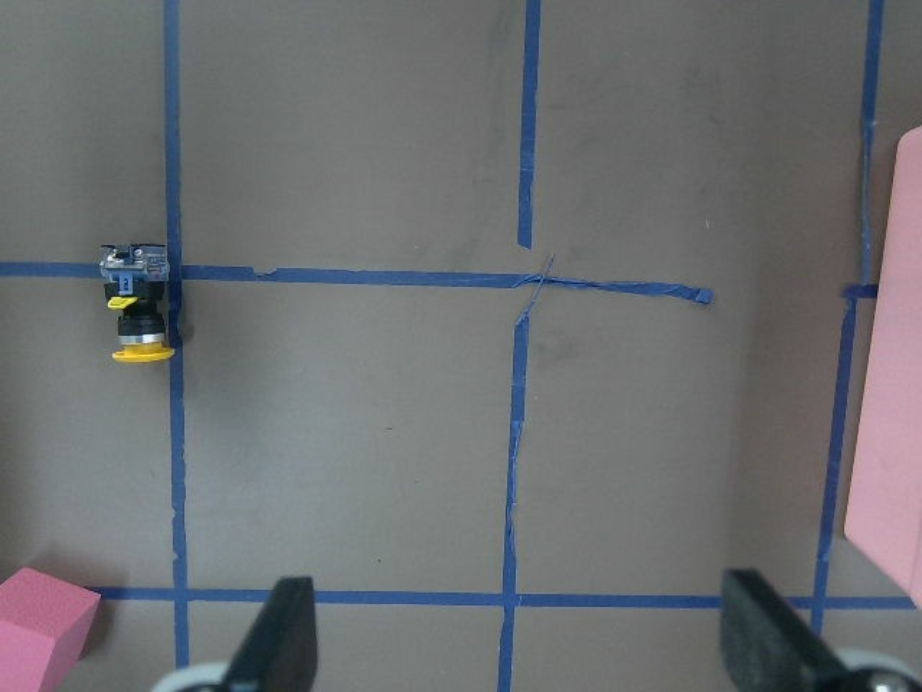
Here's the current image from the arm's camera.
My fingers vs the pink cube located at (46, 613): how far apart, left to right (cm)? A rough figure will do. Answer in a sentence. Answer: Compared with the fingertips, the pink cube located at (46, 613) sits off to the side by 30 centimetres to the left.
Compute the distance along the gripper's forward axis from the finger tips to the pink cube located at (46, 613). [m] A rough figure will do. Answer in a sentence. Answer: Counting only the direction the gripper points, the pink cube located at (46, 613) is ahead of the jaw tips by 0.27 metres.
